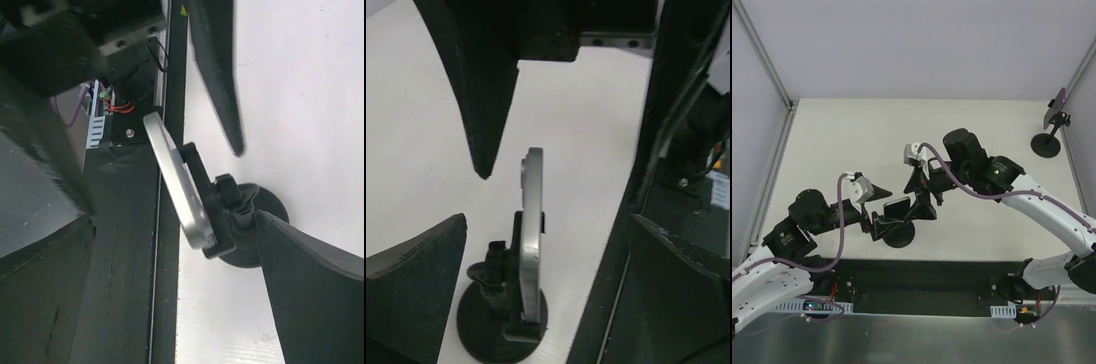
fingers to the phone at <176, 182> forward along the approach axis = 0.2 inches
